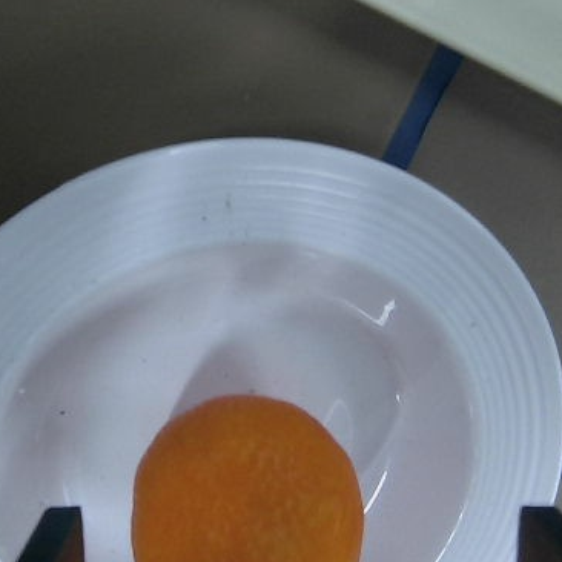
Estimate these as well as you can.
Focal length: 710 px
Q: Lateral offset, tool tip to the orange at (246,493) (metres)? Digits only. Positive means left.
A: 0.011
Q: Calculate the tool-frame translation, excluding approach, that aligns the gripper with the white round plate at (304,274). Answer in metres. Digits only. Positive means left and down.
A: (-0.007, -0.050)
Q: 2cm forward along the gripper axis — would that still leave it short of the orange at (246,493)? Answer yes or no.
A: yes
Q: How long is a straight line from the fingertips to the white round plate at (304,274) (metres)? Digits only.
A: 0.083
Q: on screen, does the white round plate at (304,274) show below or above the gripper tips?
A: above
